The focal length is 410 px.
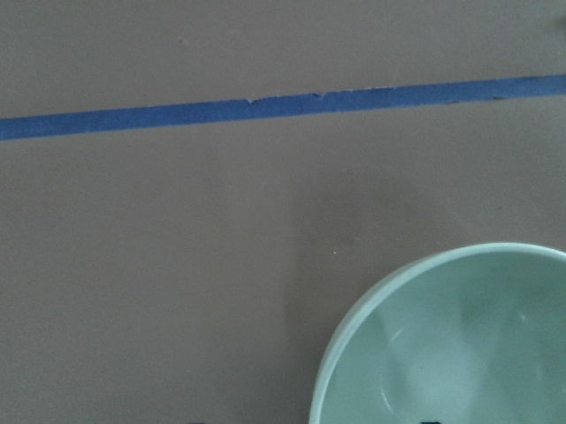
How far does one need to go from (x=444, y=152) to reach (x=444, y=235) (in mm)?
38

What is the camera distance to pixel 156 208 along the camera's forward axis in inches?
7.06

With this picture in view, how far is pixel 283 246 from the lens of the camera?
18.3 cm

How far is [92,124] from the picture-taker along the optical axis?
177 millimetres

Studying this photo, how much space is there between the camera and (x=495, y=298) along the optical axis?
0.561 feet

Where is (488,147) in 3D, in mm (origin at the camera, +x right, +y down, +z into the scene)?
(93, -31, 187)

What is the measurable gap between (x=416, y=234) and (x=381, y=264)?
2.1 cm

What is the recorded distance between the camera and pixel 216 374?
18.3cm

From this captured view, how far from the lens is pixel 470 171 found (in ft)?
0.613

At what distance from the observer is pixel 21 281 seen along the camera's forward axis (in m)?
0.177

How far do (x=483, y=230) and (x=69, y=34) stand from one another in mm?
202

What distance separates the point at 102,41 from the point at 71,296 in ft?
0.364

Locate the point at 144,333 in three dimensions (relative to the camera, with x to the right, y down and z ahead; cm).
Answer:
(-6.1, 5.2, 18.1)

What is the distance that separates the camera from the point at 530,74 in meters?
0.187

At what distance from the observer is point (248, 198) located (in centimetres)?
18.2

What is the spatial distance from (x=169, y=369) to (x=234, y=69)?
135 millimetres

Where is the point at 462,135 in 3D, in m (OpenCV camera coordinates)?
(0.081, -0.036, 0.186)

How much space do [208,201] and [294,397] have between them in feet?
0.316
